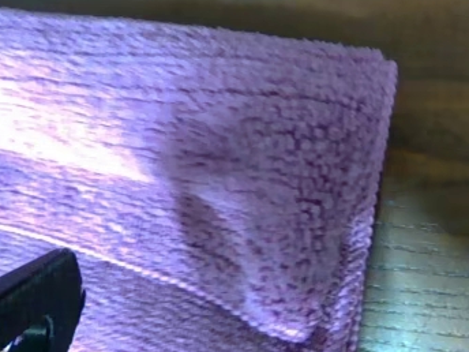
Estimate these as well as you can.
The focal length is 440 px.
Q1. In the gripper's own coordinates, how far up or down is the purple fabric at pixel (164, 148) from its approach axis? Report lengths in cm. A rough figure will do. Tell me briefly.
A1. Looks like 2 centimetres up.

Q2. is the purple fabric more right than the gripper fingers
Yes or no?
A2. No.

Q3. depth from camera for the purple fabric
Report lengths in cm. A rough figure will do. Answer in a sentence.
A3. That's 11 centimetres.

